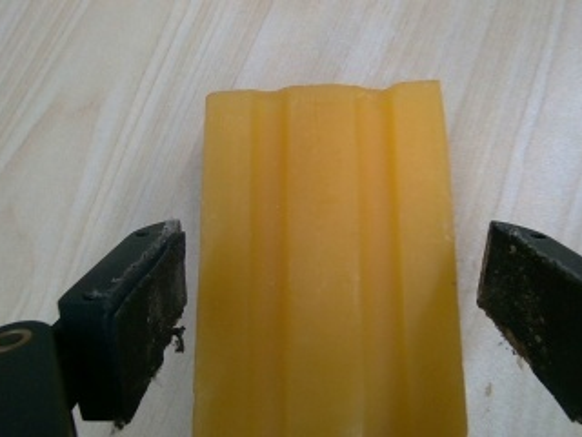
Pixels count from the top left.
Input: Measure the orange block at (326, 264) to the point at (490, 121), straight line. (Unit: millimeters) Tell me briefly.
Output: 85 millimeters or so.
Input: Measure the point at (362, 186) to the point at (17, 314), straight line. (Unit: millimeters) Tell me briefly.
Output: 136 millimeters or so.
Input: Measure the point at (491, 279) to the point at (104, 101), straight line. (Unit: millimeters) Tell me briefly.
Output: 153 millimeters or so.
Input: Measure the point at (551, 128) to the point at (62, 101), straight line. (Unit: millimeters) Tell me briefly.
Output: 188 millimeters or so.
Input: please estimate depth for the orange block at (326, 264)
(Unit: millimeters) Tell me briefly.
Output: Approximately 107 millimeters.
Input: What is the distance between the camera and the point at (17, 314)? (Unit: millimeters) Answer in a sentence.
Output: It's 148 millimeters away.
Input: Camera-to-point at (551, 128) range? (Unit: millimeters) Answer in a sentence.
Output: Its depth is about 138 millimeters.
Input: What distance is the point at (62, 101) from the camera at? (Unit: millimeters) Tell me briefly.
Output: Looks like 162 millimeters.
